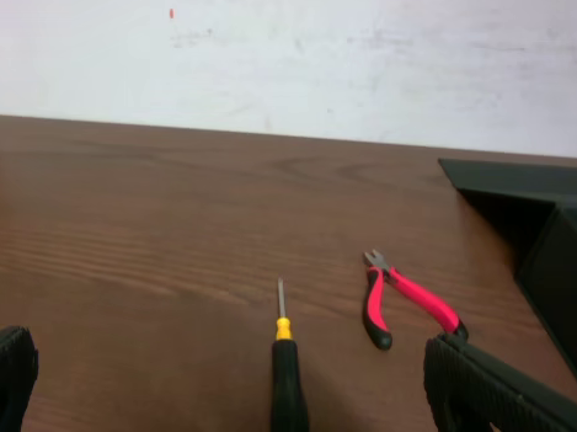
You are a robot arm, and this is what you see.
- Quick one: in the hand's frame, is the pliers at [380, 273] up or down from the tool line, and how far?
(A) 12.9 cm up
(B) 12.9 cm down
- (B)
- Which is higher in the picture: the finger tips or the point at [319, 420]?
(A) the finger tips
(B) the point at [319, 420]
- (A)
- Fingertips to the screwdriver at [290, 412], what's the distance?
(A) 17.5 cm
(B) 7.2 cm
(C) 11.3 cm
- (A)
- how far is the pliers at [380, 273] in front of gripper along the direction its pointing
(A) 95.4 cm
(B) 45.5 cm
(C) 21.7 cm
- (C)
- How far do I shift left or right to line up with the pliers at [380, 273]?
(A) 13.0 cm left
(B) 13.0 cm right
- (B)
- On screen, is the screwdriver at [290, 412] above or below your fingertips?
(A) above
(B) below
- (B)
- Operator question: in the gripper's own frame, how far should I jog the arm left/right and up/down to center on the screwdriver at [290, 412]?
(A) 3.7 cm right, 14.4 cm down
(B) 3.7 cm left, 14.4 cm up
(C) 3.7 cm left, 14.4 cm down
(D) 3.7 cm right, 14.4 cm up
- (A)
